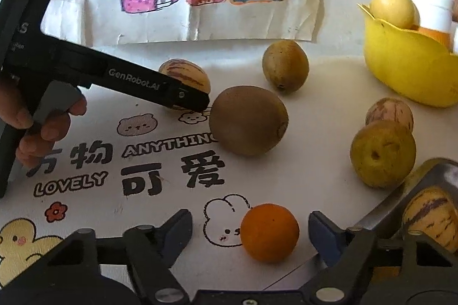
**Question:** Which way would you flick the mango-like fruit at (285, 65), right or left from the camera's view, to shrink its gap to the striped melon?
**Answer:** right

**Question:** If the brown kiwi gets picked up only if it is not farther from the camera than the striped melon, does the brown kiwi get picked up?
**Answer:** no

**Question:** To push the mango-like fruit at (285, 65) closer to the striped melon, which way in the camera image should the gripper shove it, left or right?
**Answer:** right

**Question:** If I add a logo on one half, which half makes it overlap the yellow-green pear, right or left?
**Answer:** right

**Question:** With a horizontal ruler's zero at the left edge of the photo, which has the smaller reading, the yellow-green pear or the brown kiwi?
**Answer:** the brown kiwi

**Question:** Which side of the frame should the arm head for if it wants to touch the yellow bowl at (415, 70): right or left?
**Answer:** right

